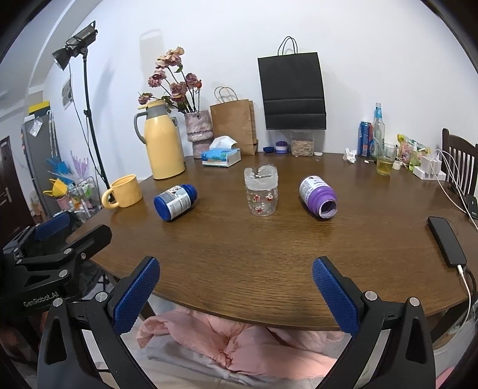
Should I advise someone starting from the cup to search to the right in the image for the blue bottle at (175, 202)?
no
Reading the image from right to left, which do you come to first, the cup or the blue bottle at (175, 202)?
the cup
